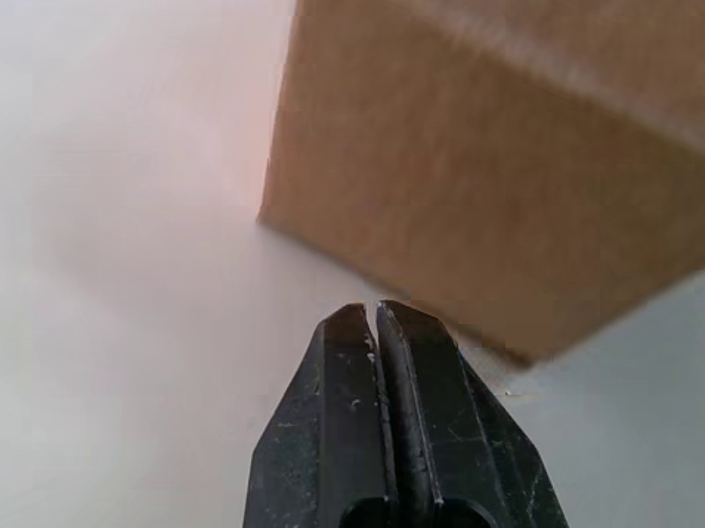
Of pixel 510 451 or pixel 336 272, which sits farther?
pixel 336 272

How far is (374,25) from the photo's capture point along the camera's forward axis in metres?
0.068

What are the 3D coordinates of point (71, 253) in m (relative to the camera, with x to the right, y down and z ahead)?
(-0.057, -0.002, 0.115)

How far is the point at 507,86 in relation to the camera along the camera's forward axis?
0.225 feet

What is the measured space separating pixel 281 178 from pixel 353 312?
3.7cm

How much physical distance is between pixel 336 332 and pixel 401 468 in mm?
22

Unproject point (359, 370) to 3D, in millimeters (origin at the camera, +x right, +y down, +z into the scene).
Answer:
(1, 13, 73)

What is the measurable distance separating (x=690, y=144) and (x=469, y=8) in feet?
0.096

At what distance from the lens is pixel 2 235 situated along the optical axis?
11.4 cm

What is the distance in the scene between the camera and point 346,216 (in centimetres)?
11.2

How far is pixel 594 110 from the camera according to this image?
0.067m

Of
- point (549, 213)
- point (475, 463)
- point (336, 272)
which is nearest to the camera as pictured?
point (475, 463)

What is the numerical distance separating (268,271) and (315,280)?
10mm

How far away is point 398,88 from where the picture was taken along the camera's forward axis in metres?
0.075

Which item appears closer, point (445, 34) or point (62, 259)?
point (445, 34)

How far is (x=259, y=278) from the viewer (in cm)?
12.2

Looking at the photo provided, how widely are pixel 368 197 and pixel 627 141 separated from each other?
0.044 metres

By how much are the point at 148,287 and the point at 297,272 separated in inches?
1.22

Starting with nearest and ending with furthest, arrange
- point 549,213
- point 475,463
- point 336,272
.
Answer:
point 475,463 → point 549,213 → point 336,272

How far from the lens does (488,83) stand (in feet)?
0.227

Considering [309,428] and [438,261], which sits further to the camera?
[438,261]

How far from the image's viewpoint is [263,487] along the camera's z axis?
6.0cm

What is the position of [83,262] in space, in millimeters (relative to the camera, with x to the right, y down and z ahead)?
(-54, 0, 115)
